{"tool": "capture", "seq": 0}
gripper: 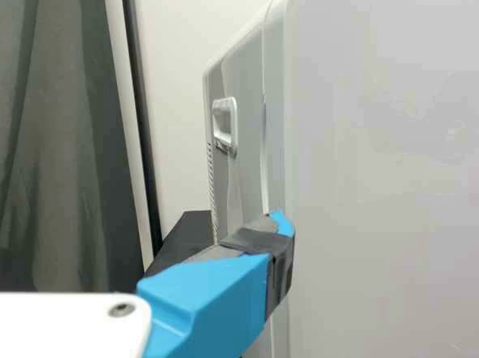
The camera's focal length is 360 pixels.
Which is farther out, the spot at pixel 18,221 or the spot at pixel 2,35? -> The spot at pixel 18,221.
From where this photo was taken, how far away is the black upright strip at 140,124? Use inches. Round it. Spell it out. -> Thirty-three inches.
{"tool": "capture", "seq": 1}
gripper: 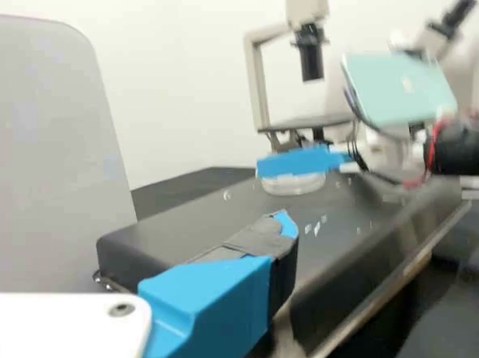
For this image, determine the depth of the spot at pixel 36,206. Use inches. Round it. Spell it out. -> Fourteen inches.
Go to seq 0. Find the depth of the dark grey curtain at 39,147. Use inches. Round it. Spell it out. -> Thirty-two inches.
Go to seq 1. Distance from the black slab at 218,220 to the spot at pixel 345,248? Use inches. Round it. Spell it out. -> Six inches.
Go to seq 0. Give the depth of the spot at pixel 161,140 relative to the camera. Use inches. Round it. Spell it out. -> Thirty-four inches.
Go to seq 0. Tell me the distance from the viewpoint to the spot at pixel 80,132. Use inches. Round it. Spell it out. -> Thirty-one inches.
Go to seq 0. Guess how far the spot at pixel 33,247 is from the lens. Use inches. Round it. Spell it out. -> Thirty-four inches.
